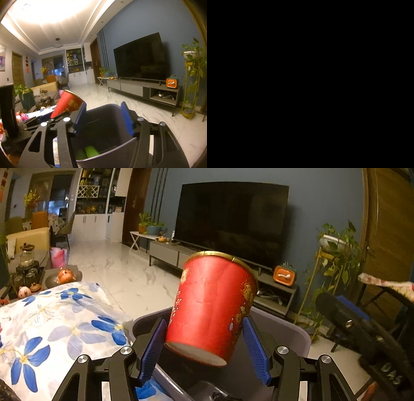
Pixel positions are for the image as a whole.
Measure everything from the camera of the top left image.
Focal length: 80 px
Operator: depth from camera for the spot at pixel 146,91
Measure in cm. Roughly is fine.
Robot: 121
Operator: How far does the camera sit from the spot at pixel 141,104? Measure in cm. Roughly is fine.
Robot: 138
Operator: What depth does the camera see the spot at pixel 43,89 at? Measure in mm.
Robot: 1789
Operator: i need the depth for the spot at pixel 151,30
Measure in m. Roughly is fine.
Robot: 1.10
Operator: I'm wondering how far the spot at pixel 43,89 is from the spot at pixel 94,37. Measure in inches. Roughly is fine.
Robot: 133
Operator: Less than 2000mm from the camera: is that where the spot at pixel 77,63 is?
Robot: No
